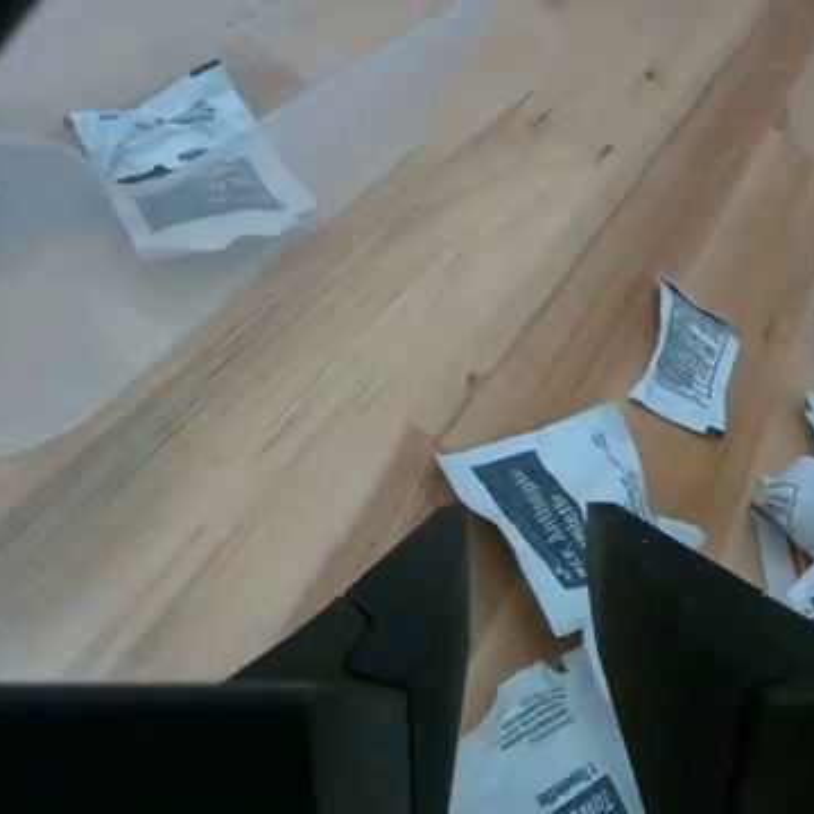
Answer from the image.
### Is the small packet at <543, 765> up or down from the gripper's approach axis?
The gripper should go down.

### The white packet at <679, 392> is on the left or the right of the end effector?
Right, judging by the image.

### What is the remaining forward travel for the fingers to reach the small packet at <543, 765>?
6 millimetres from the fingertips.

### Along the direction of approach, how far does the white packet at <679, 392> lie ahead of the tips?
Approximately 104 millimetres.

